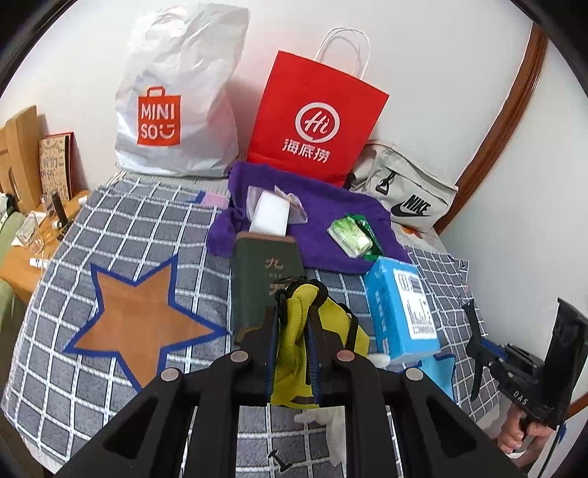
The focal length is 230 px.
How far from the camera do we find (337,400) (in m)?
0.067

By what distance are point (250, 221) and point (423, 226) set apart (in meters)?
0.496

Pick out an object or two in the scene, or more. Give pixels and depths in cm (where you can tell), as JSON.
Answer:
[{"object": "purple towel", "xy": [330, 217]}, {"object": "grey checked bedspread", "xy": [110, 228], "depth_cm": 25.8}, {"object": "blue cardboard box", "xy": [400, 309], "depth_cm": 27.6}, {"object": "dark green hardback book", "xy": [264, 272], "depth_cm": 23.6}]

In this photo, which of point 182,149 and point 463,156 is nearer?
point 182,149

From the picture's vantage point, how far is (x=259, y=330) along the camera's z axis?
0.097 meters

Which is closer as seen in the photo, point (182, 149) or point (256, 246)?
point (256, 246)

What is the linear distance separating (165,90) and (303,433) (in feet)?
1.557

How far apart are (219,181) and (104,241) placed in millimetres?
246

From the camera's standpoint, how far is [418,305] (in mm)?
294

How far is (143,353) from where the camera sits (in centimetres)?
18.5

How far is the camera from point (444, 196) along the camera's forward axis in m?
0.526

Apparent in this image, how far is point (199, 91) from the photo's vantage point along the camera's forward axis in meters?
0.243

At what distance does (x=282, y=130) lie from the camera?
0.388 m

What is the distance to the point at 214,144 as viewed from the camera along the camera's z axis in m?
0.342

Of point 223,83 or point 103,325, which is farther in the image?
point 223,83

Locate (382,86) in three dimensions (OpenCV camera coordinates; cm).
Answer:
(22.3, -41.4, 40.4)

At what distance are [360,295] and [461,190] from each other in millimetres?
653

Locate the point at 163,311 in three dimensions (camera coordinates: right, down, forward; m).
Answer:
(-0.144, 0.064, 0.223)
